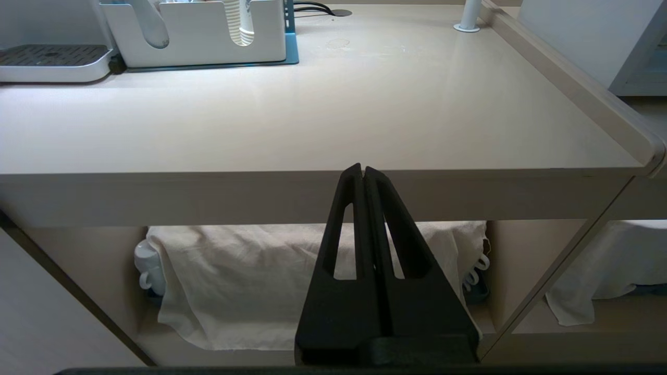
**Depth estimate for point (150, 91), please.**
53 cm

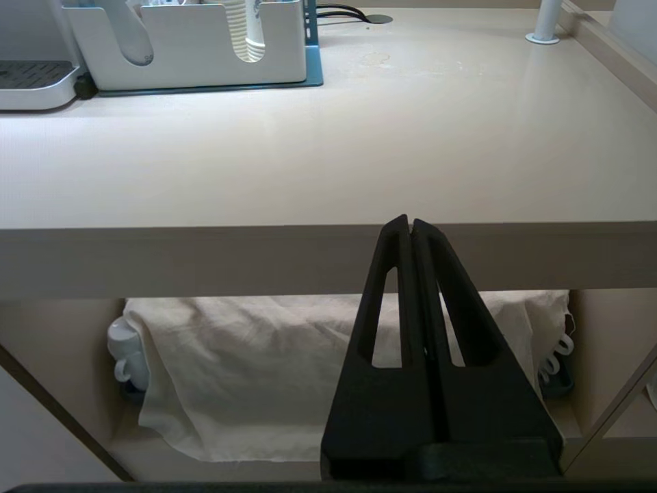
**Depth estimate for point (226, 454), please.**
75 cm

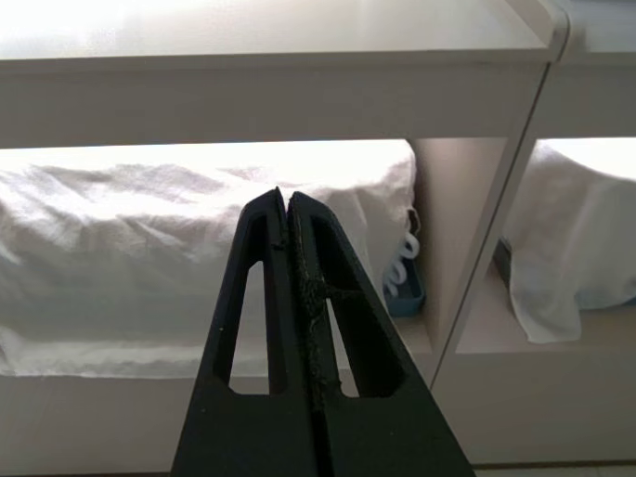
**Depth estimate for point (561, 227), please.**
95 cm

